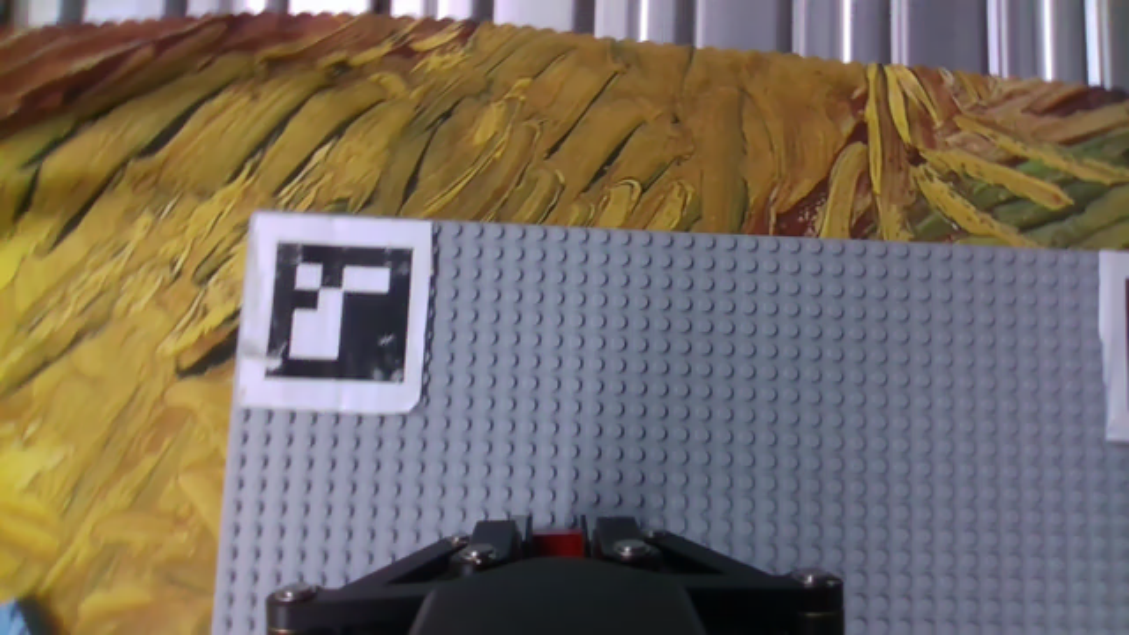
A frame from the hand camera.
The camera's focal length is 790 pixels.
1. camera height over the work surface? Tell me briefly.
It's 294 millimetres up.
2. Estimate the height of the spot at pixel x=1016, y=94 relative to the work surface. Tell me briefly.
Its height is 0 millimetres.
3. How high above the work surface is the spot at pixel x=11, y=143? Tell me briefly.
It's 20 millimetres up.
